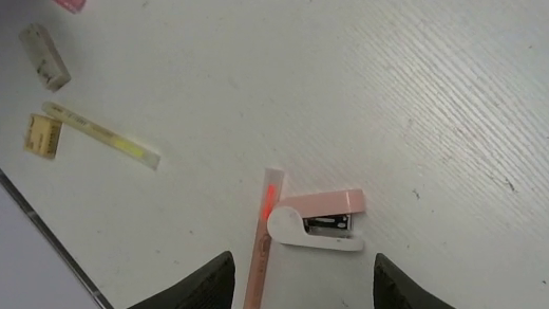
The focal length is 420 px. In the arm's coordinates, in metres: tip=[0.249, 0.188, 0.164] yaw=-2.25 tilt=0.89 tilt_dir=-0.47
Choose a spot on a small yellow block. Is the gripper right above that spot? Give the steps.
Small yellow block: pixel (41, 140)
Spot straight below the gripper: (360, 236)
Gap right in the image ≈ -0.274 m
Gap up in the image ≈ 0.073 m
Image right, in the arm's axes = (cos(yaw), sin(yaw)) = (cos(-2.25), sin(-2.25)) = (-0.628, -0.778)
Image up, in the arm's axes = (-sin(yaw), cos(yaw)) = (0.778, -0.628)
Move = gap right * image right + gap up * image up = -0.274 * (-0.628, -0.778) + 0.073 * (0.778, -0.628) = (0.229, 0.167) m
Goal = tip + move = (0.249, 0.188) + (0.229, 0.167) = (0.478, 0.355) m
Length of the move = sqrt(0.229^2 + 0.167^2) = 0.283 m
Lined up (within 0.02 m)? 0.283 >= 0.02, so no
